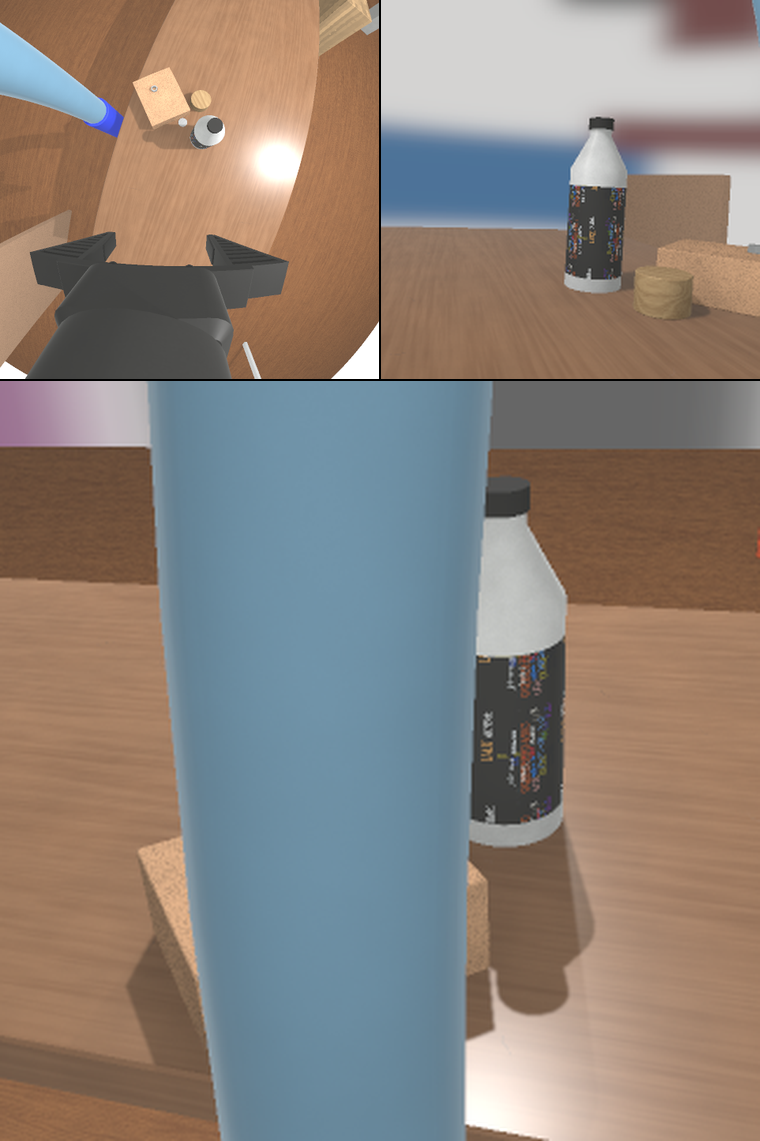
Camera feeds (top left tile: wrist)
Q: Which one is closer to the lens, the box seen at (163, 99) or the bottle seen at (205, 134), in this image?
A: The bottle
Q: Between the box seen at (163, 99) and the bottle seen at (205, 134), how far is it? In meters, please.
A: Roughly 0.184 m
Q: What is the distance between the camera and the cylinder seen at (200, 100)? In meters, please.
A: Roughly 0.524 m
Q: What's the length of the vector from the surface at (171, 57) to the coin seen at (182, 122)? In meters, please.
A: Roughly 0.220 m
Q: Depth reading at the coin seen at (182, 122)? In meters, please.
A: Roughly 0.563 m
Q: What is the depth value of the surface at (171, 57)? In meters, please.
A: Roughly 0.535 m
